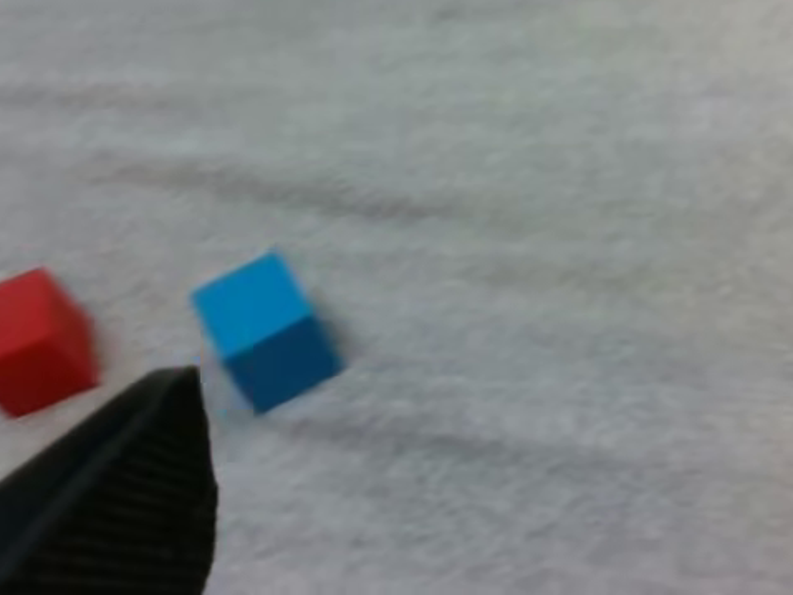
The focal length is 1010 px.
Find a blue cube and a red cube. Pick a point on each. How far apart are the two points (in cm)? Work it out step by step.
Blue cube: at (275, 350), depth ≈ 38.2 cm
Red cube: at (25, 350), depth ≈ 39.1 cm
Offset across the image ≈ 9.7 cm
Depth offset = 39.1 - 38.2 = 0.9 cm
Distance = sqrt(offset across the image^2 + depth offset^2) = sqrt(9.7^2 + 0.9^2) = 9.7 cm
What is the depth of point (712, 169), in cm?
44.6
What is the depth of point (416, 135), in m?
0.489
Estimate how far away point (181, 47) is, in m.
0.564
